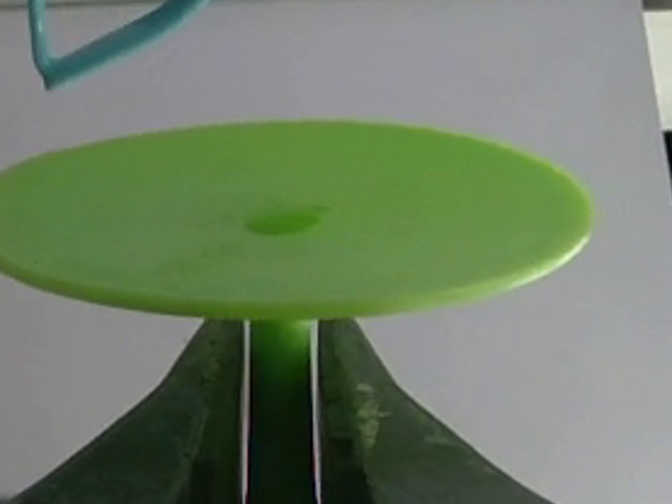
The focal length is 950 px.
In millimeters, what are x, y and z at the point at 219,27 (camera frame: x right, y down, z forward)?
(-124, -239, 989)

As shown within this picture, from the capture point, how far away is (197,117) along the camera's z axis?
972 millimetres

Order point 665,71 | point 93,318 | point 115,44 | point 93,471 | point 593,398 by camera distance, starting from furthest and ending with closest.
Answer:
1. point 665,71
2. point 593,398
3. point 93,318
4. point 115,44
5. point 93,471

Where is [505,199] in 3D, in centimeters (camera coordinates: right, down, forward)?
(2.0, -0.6, 11.3)

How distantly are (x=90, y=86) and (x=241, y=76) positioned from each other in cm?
15.6

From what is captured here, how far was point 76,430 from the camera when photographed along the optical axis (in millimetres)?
903

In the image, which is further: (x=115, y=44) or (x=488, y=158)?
(x=115, y=44)

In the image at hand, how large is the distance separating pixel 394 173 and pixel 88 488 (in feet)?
0.19

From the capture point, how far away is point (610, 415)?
1002 mm

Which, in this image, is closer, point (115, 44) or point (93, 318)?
point (115, 44)

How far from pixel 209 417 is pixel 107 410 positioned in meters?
0.85

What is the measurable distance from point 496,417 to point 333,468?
91.7 centimetres

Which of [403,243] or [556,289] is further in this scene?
[556,289]

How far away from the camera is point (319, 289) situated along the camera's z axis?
96 mm

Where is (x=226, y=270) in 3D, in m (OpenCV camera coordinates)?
(-0.011, 0.002, 0.099)

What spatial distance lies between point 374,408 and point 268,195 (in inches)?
1.21

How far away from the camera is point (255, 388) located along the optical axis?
115 mm

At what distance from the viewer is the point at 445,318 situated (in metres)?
0.98

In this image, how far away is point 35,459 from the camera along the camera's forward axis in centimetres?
89.2

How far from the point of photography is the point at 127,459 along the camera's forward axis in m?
0.09

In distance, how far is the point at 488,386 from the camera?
3.220 feet

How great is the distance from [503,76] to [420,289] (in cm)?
97.9

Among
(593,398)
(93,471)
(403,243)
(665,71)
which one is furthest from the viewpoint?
(665,71)
